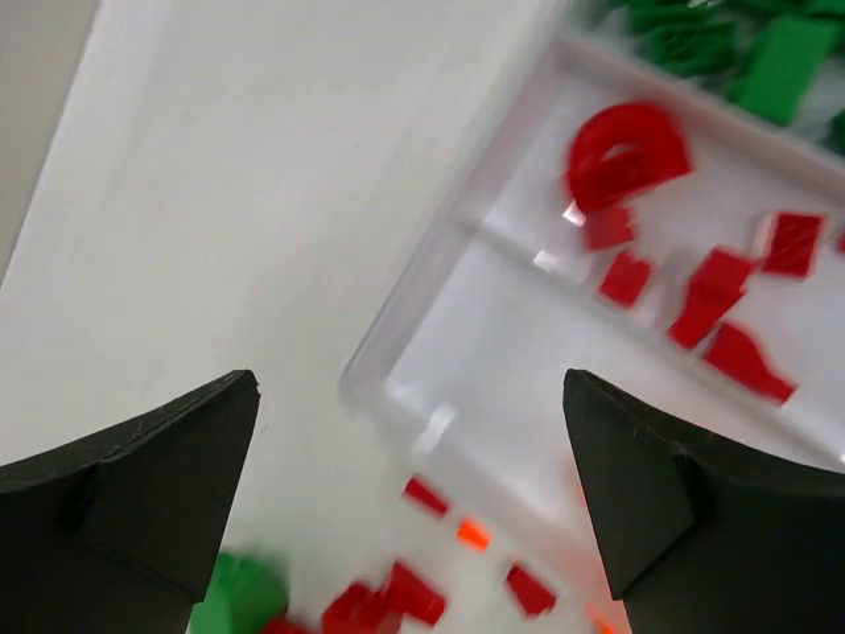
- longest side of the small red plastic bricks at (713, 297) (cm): 3.9
